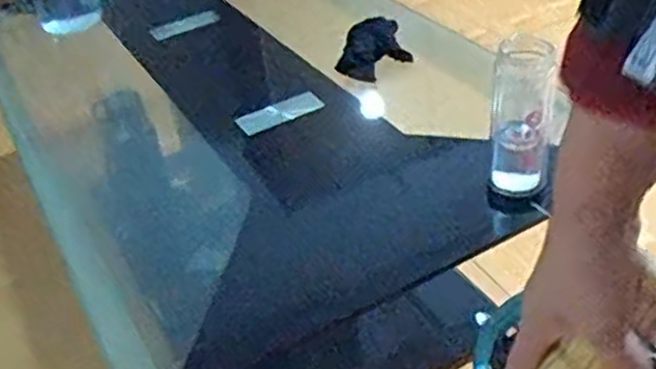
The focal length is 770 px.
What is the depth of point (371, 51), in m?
1.18
